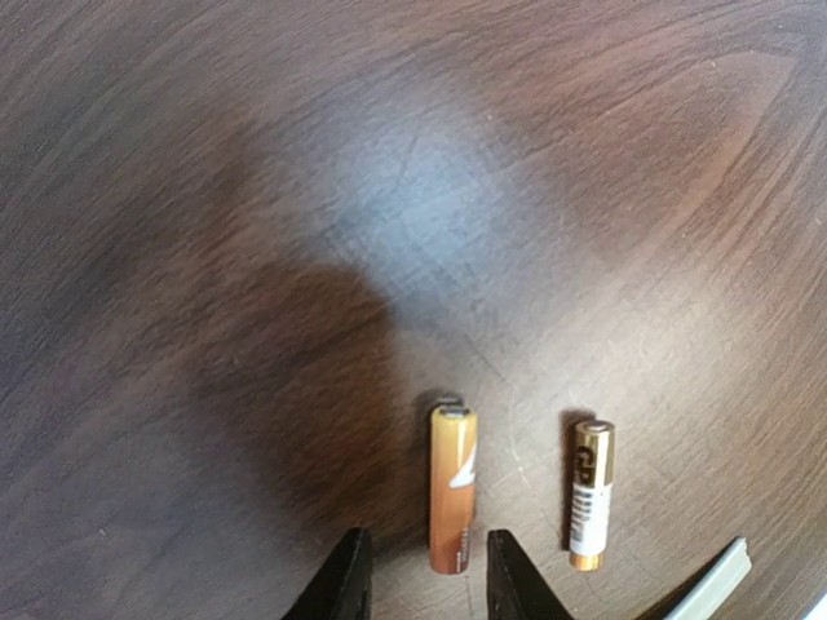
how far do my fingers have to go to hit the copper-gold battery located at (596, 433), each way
4.2 cm to the right / 1.9 cm up / 1.9 cm forward
